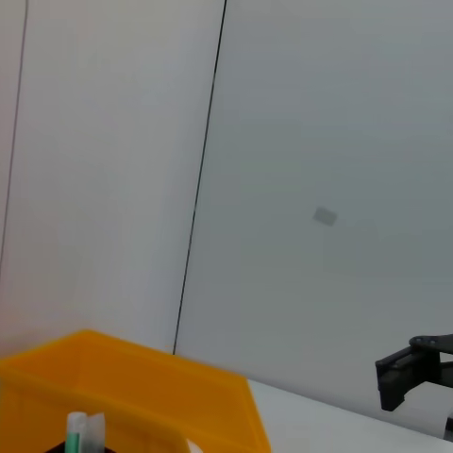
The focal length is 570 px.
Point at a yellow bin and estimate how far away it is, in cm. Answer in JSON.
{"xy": [125, 387], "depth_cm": 57.3}
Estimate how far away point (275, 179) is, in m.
0.822
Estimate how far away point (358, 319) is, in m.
0.789
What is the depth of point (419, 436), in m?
0.735
